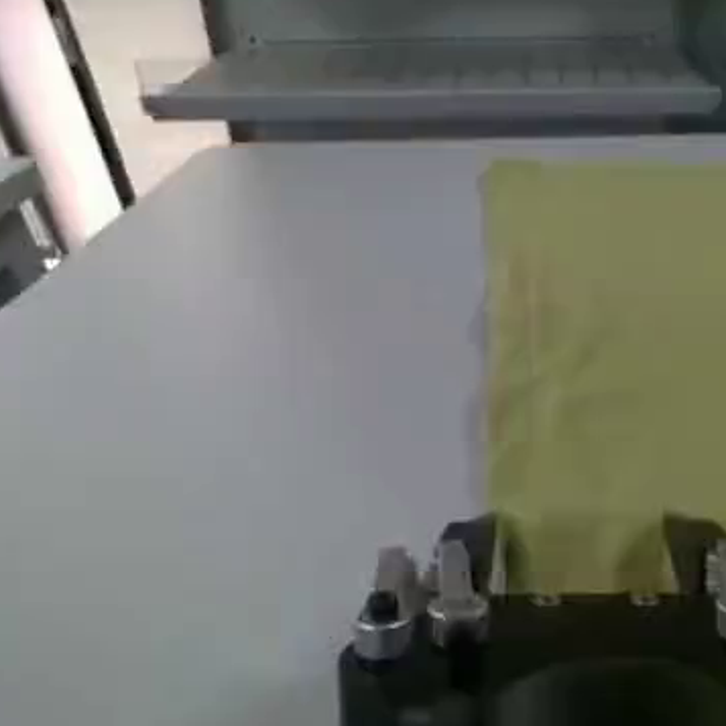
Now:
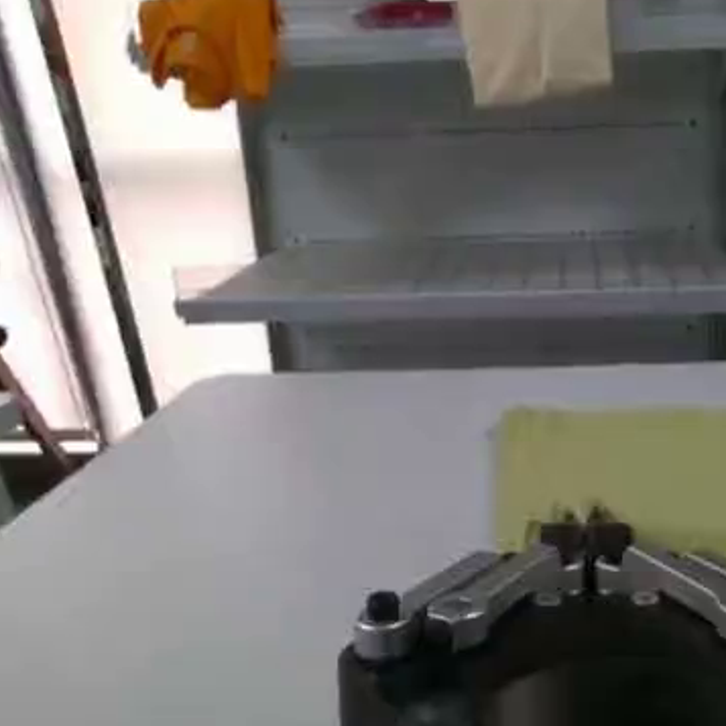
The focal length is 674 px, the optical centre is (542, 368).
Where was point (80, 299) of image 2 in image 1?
[18, 105]
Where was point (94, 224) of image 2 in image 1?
[51, 12]
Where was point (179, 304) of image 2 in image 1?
[146, 98]
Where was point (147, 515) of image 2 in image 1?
[204, 233]
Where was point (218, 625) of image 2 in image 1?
[290, 291]
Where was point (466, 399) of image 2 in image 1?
[455, 159]
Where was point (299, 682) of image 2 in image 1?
[362, 317]
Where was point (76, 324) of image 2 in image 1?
[17, 132]
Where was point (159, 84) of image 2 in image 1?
out of view
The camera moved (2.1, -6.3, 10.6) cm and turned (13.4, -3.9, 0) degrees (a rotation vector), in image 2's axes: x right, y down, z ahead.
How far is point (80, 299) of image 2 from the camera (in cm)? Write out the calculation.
Same point in image 1: (18, 105)
Lens distortion: too large to triangulate
Estimated depth ≈ 168.4 cm
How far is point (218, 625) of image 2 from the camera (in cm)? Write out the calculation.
Same point in image 1: (290, 291)
Lens distortion: small
Without the rotation = (290, 291) rotated by (-13.4, 3.9, 0) degrees = (341, 449)
Disparity in y = 449 - 625 = -176 px
Pixels from centre = 449 - 368 = 81 px
Depth = (focal length * move down - pixels from centre * move ahead) / disparity = (674 * (-6.3) - 81 * 10.6) / (-176) = (-4246.2 - 858.6) / (-176) = -5104.8 / (-176) = 29.0 cm
